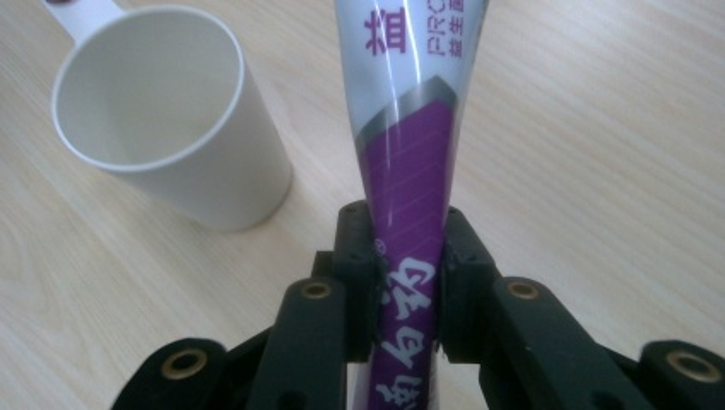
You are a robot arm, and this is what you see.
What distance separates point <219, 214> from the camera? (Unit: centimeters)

About 19.1 cm.

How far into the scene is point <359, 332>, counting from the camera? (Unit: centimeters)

About 7.7 cm.

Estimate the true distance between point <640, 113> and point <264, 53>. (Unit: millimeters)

About 252 mm.

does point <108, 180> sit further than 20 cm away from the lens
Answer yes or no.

Yes.

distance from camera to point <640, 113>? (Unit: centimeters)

About 23.3 cm.

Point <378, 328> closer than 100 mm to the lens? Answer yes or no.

Yes.

